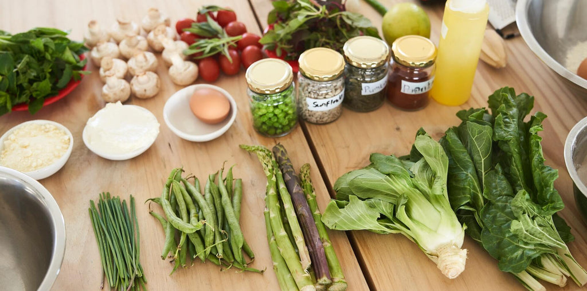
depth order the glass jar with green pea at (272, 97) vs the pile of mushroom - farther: the pile of mushroom
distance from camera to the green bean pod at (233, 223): 0.73 m
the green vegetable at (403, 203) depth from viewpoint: 0.68 m
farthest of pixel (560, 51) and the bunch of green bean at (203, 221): pixel (560, 51)
